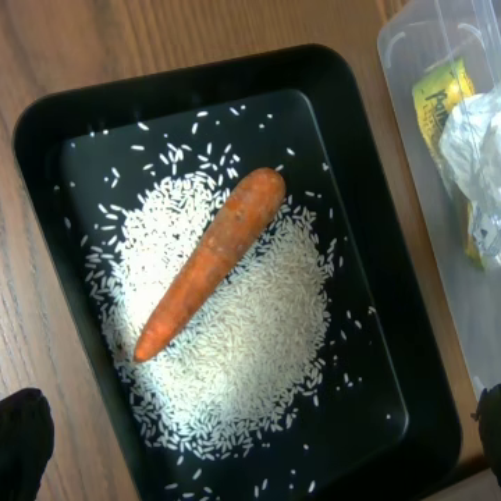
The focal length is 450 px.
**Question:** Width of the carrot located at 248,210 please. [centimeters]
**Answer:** roughly 2.1 cm

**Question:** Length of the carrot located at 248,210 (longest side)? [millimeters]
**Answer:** roughly 127 mm

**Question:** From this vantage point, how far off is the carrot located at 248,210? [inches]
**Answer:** roughly 9.9 in

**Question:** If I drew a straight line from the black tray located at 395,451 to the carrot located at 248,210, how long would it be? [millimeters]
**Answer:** roughly 191 mm

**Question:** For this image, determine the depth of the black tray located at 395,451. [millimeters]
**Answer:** roughly 302 mm

